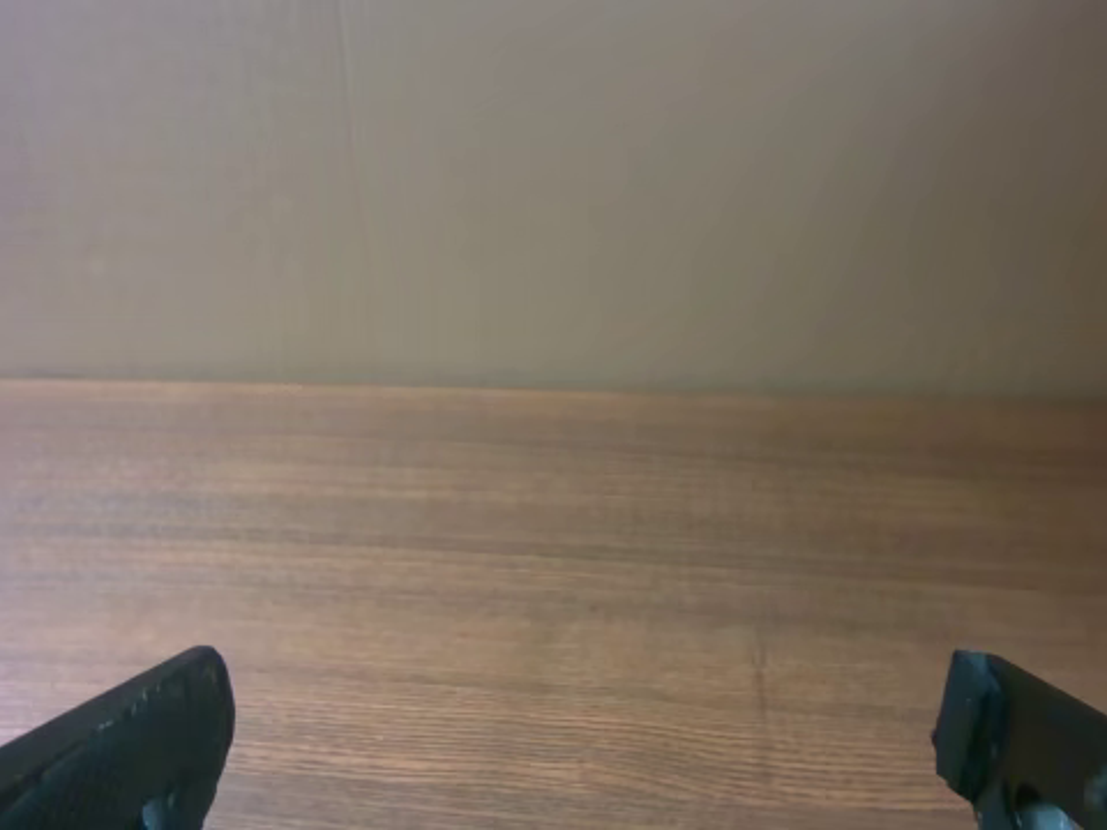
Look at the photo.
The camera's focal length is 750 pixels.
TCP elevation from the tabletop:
19 cm
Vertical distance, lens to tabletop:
26 cm
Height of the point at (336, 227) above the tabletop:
13 cm
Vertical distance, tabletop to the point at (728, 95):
23 cm
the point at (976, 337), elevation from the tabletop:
5 cm
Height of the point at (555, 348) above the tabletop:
3 cm
